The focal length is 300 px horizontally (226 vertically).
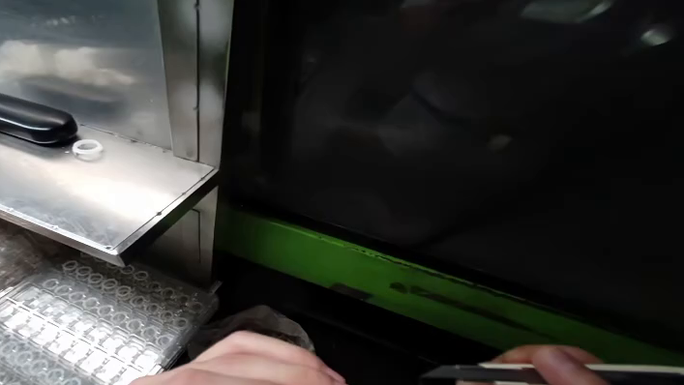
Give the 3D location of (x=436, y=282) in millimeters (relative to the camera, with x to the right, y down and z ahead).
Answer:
(160, 206, 574)

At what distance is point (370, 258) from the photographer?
0.560m

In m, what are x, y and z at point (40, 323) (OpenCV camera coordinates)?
(-0.472, 0.267, 0.324)

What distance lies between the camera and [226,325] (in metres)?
0.747

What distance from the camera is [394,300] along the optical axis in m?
0.639

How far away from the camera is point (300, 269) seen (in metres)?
0.628

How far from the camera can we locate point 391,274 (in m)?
0.585

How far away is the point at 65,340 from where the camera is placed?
0.319 meters

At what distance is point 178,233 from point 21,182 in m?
0.215

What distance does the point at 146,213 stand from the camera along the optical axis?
0.212m

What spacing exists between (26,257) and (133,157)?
0.429 metres

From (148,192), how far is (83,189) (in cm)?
5.6

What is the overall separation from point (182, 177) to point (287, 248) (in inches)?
14.23

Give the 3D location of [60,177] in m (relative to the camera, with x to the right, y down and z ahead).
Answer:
(-0.244, -0.027, 0.221)

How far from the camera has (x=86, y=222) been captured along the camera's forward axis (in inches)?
7.27

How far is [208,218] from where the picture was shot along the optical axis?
35.0 cm

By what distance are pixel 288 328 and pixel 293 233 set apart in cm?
46.3
